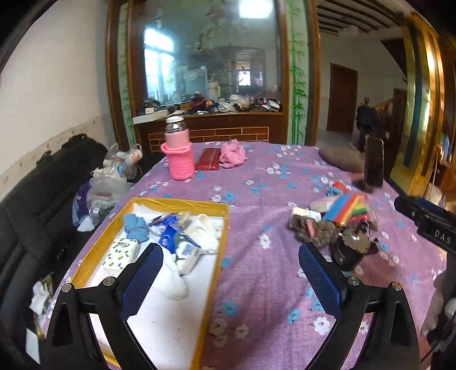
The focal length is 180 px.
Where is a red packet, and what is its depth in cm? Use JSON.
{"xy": [208, 162], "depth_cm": 56.0}
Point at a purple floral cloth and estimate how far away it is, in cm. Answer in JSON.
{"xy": [270, 320], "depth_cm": 17.8}
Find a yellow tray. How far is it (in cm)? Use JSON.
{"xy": [214, 210], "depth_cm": 35.2}
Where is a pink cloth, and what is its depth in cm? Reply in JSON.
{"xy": [233, 153], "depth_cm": 57.7}
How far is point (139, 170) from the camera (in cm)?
113.2
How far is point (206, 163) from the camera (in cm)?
55.7
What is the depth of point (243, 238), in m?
0.307
